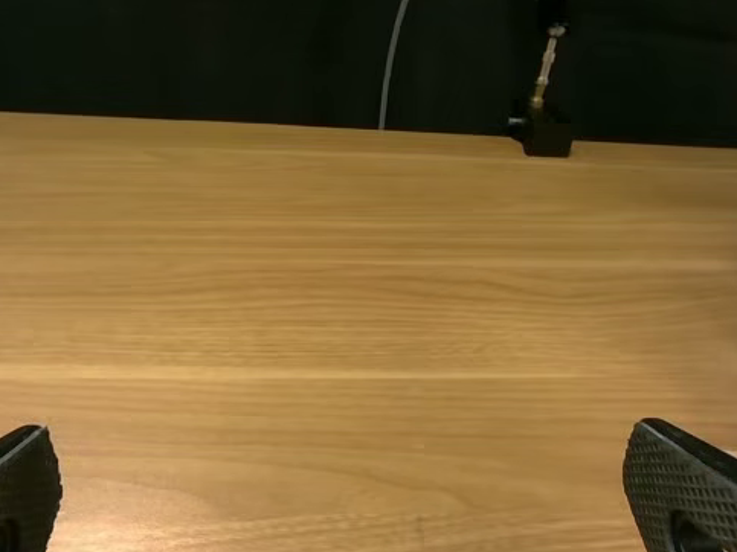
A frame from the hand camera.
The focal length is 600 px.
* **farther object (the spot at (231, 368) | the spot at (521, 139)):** The spot at (521, 139).
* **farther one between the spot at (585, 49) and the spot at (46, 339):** The spot at (585, 49).
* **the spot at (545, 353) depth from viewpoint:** 35.2 cm.
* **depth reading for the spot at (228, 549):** 23.2 cm.
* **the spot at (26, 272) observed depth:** 35.5 cm.
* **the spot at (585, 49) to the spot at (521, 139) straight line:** 18.5 cm.
